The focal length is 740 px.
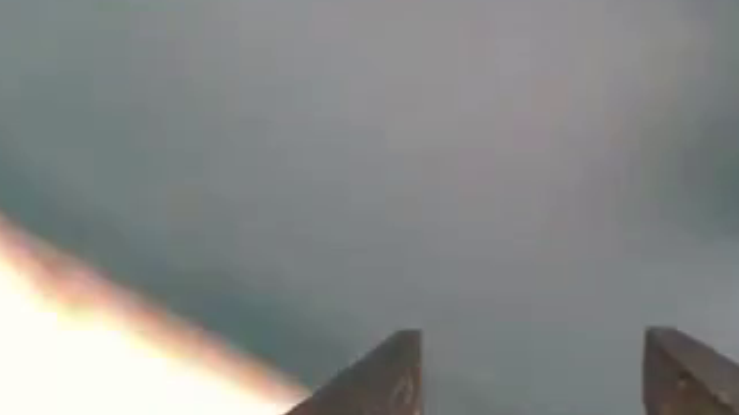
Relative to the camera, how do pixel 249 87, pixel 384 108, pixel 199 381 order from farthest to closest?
pixel 199 381
pixel 249 87
pixel 384 108

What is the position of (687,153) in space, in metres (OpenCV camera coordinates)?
(0.085, -0.014, 0.188)

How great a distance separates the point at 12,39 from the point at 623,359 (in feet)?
0.917

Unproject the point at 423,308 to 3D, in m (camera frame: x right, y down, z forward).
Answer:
(0.018, 0.034, 0.243)

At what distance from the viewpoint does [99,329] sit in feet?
1.114

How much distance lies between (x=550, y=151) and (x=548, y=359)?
0.064 meters

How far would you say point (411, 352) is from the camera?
0.311 ft

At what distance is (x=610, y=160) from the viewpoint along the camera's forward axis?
0.200m

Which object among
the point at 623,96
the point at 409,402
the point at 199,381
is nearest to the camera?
the point at 409,402

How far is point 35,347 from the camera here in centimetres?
36.7

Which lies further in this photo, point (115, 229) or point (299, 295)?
point (115, 229)

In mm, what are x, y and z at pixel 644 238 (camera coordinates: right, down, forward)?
(77, 9, 198)

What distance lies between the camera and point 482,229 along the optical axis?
0.225 m

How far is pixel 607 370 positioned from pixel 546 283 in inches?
1.24

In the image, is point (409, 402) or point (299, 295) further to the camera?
point (299, 295)

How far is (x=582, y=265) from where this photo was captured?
0.688 feet

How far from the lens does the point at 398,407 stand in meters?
0.079

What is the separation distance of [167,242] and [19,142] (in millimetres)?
93

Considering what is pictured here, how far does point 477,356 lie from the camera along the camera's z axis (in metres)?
0.234

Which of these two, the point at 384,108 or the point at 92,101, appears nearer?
the point at 384,108

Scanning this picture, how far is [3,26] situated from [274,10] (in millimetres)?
145

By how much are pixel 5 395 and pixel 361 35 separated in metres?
0.275

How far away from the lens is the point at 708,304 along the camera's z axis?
0.634 ft
